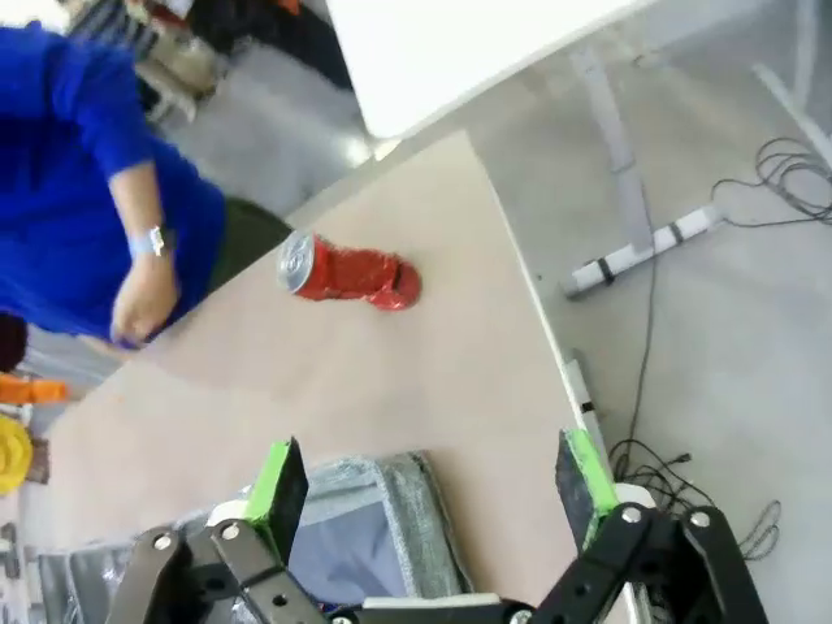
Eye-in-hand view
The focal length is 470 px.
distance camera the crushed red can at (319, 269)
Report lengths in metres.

About 0.345 m.

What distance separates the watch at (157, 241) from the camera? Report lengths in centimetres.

53.5 cm, roughly.

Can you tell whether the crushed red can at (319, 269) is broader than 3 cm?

yes

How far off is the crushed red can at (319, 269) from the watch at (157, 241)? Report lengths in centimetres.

About 32.7 cm.

